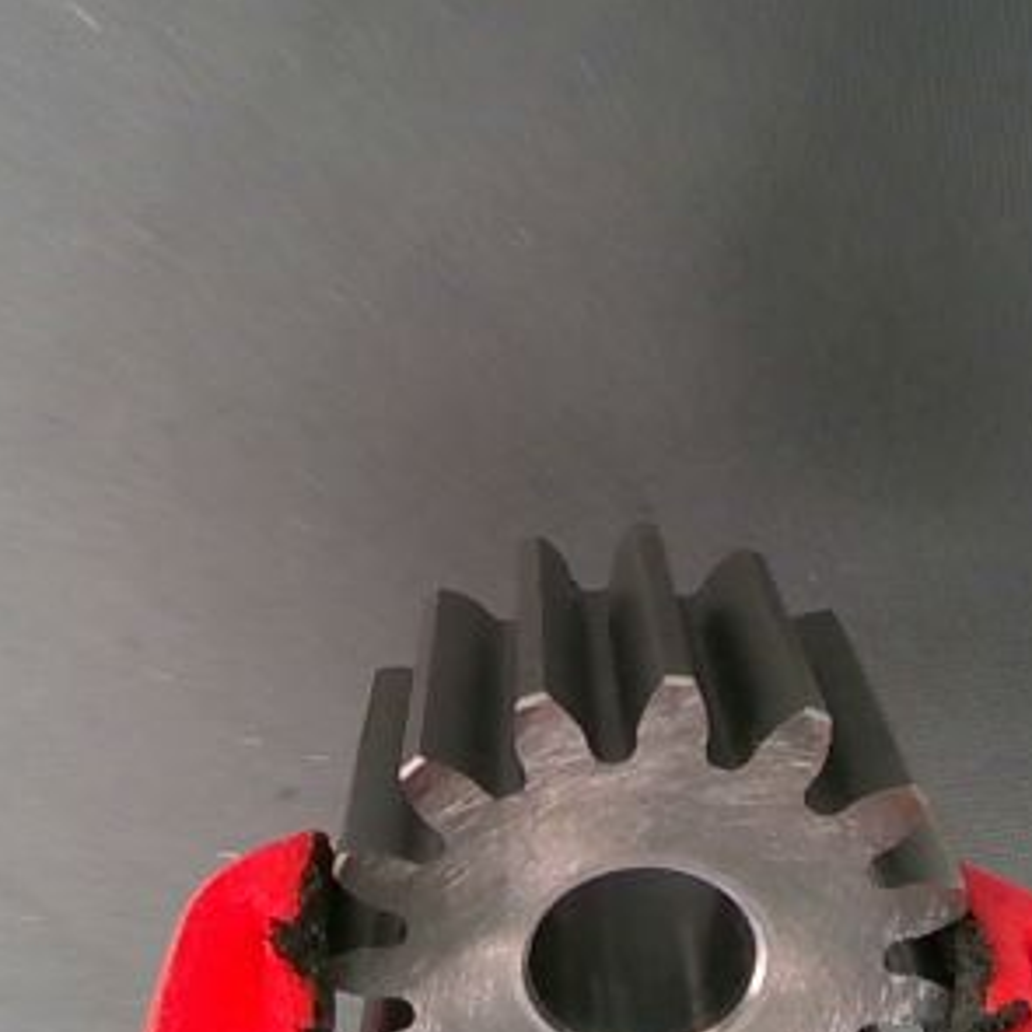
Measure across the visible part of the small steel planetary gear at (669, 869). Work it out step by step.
Actual size ≈ 3.9 cm
Edges: (352, 812), (947, 920)
Size in pixels = √((947 - 352)² + (920 - 812)²) = 605 px
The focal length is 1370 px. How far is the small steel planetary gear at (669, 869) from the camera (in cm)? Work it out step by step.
Distance from the camera = focal length × actual size / size in pixels = 1370 × 3.9 / 605 = 8.8 cm
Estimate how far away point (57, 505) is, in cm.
14.4
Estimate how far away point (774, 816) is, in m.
0.084
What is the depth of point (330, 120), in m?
0.126
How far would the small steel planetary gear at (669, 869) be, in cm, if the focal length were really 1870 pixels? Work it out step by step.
Distance from the camera = focal length × actual size / size in pixels = 1870 × 3.9 / 605 = 12.1 cm
